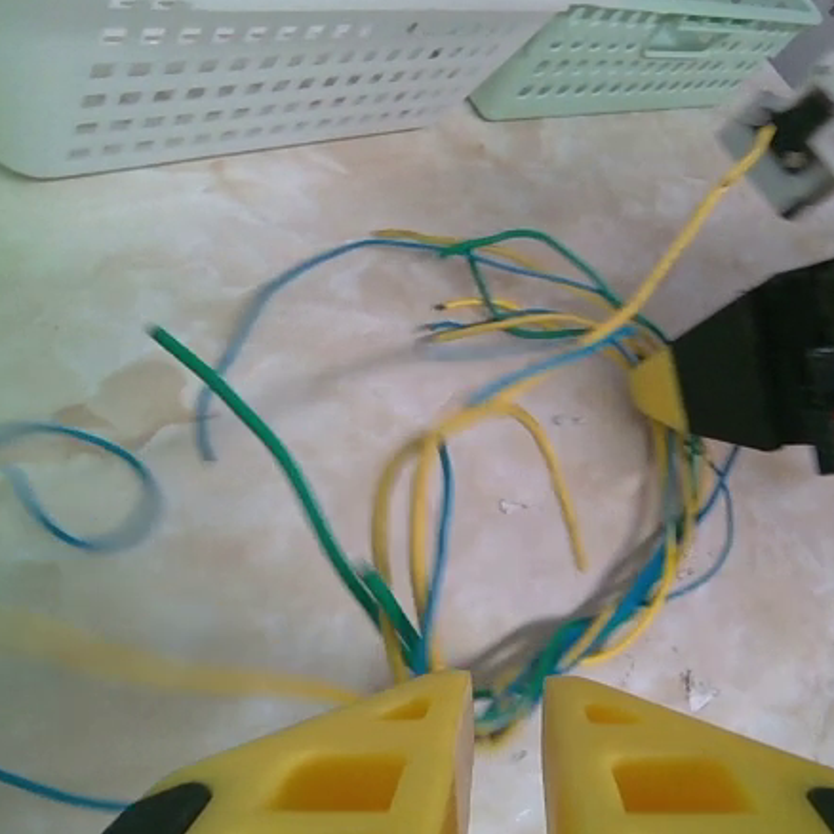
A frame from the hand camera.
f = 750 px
To get the pale green basket @ <682, 40> out of the picture by the shortest sideways route, do I slide it left or right? Answer: right
After a vertical flip of this frame, where would the pale green basket @ <682, 40> appear: right or left? Answer: right
If an object sitting exactly at the photo's centre swapped places with the white basket @ <90, 73>, which way would that object move, right or left? Answer: left
